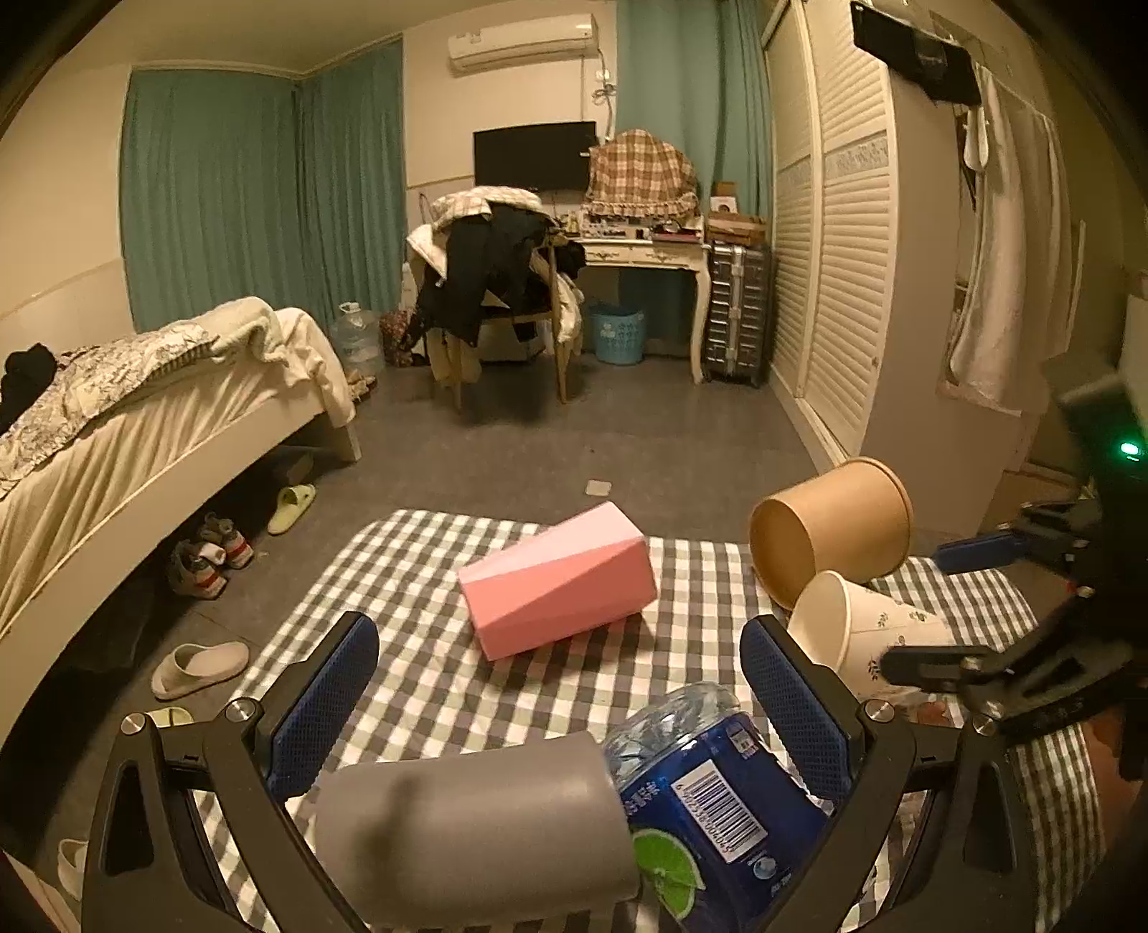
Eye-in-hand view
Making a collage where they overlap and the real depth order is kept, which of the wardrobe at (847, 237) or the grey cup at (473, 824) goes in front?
the grey cup
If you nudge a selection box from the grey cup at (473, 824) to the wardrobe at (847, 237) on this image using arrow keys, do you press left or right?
right
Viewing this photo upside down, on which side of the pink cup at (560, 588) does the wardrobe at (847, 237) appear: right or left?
left
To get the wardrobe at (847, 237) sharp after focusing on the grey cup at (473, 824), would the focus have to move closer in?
no
